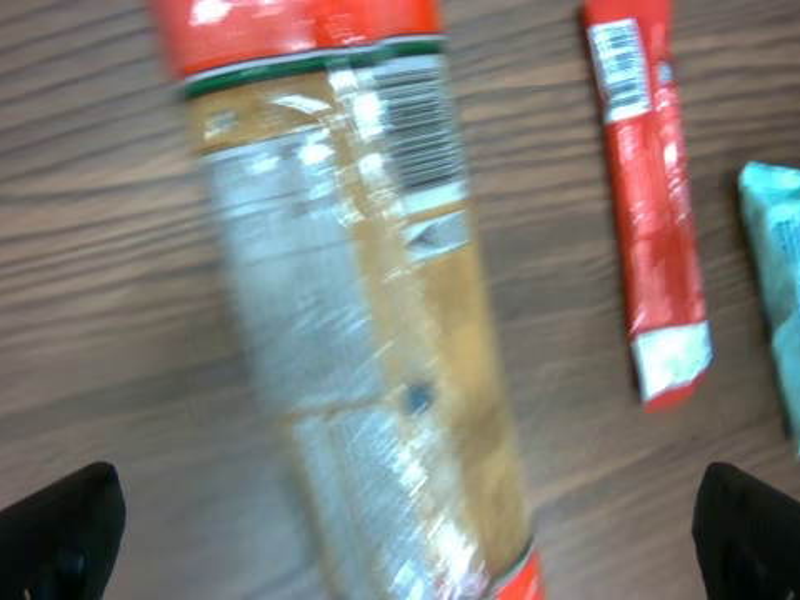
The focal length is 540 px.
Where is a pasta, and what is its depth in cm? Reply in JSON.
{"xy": [349, 317], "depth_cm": 16.2}
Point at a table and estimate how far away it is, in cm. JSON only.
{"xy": [15, 250], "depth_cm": 17.5}
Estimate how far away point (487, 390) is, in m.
0.184
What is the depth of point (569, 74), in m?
0.194
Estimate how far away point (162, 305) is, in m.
0.187
